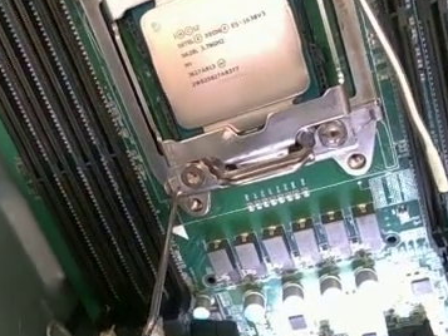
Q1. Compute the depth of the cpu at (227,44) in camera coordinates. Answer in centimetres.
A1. 14.9 cm.

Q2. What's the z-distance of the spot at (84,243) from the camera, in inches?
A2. 7.4 in.

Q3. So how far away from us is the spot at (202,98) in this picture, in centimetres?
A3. 15.5 cm.

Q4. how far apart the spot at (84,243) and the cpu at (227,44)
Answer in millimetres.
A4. 94 mm.

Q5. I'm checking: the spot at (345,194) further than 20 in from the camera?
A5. No.

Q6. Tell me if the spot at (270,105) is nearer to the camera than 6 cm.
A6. No.

